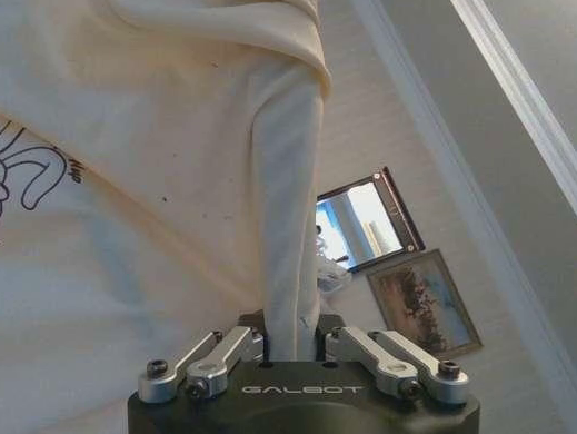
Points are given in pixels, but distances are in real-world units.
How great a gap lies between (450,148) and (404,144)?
1.252 ft

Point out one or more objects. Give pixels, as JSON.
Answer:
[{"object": "clothes", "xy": [83, 120]}]

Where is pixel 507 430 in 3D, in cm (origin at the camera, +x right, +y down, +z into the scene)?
(158.8, 154.7, 318.6)

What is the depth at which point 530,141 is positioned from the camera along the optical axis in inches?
107.11

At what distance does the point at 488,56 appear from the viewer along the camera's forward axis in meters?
2.83

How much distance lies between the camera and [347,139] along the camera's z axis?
3.85 metres

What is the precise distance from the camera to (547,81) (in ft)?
8.47

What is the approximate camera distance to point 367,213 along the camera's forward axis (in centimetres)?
362.6

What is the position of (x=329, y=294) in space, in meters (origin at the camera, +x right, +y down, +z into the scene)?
(0.286, 0.543, 3.068)

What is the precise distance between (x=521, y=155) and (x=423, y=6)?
138.0 cm

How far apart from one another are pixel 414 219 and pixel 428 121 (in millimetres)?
883

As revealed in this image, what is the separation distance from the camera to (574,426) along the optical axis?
3.16m

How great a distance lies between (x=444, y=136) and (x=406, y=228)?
0.89 m

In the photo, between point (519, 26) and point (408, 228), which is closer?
point (519, 26)

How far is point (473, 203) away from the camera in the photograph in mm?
3626

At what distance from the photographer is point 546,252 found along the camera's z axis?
3014 mm

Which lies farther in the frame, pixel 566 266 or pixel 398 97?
pixel 398 97
